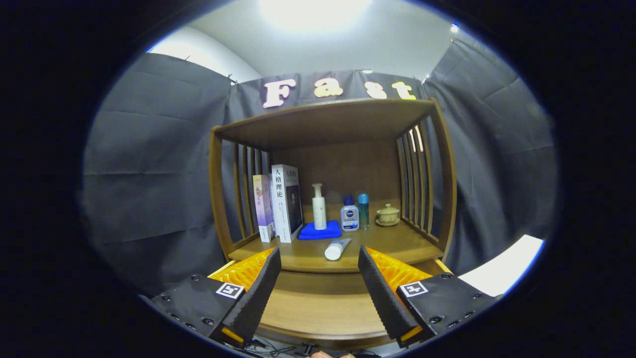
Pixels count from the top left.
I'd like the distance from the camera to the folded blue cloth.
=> 0.48 meters
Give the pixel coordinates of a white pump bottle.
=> (318, 207)
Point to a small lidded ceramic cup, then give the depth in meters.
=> (388, 216), 0.51 meters
